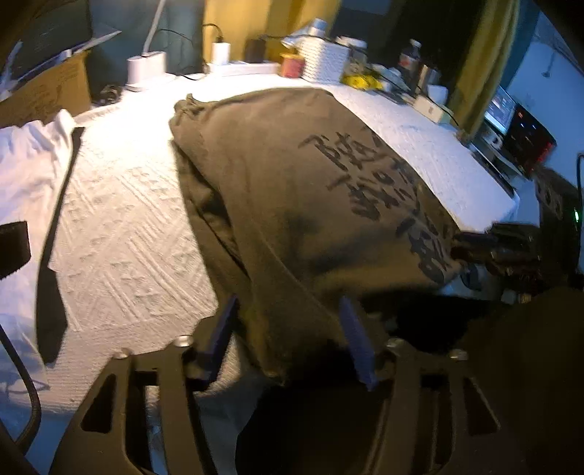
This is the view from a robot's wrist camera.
**quick check: the spot at <169, 307> or the white textured bedspread at <128, 227> closer to cam?
[1] the spot at <169, 307>
[2] the white textured bedspread at <128, 227>**
1

**Is distance camera to the olive-brown T-shirt at <292, 183> smaller than 0.11 m?
[1] Yes
[2] No**
2

**Where along the depth axis is the spot at <275, 97>, counting from the camera?
[1] 0.159 m
[2] 0.278 m**
2

**Give me the range from the camera to the spot at <183, 139>.
[1] 0.102 m
[2] 0.187 m
[3] 0.056 m
[4] 0.343 m**
2

**Where along the depth axis is the spot at <322, 118>, counting from the camera?
[1] 0.269 m
[2] 0.191 m
[3] 0.136 m**
1

**Is the spot at <338, 104> or the spot at <135, 279> the nearer one?
[1] the spot at <338, 104>
[2] the spot at <135, 279>**
2

**From where this photo was taken, how far away is the spot at <403, 208>?
[1] 0.183 m
[2] 0.094 m**
1

**How much distance lies between the spot at <169, 307> and the olive-brown T-shirt at <292, 183>, point to point?
[1] 0.123 m
[2] 0.222 m**
1

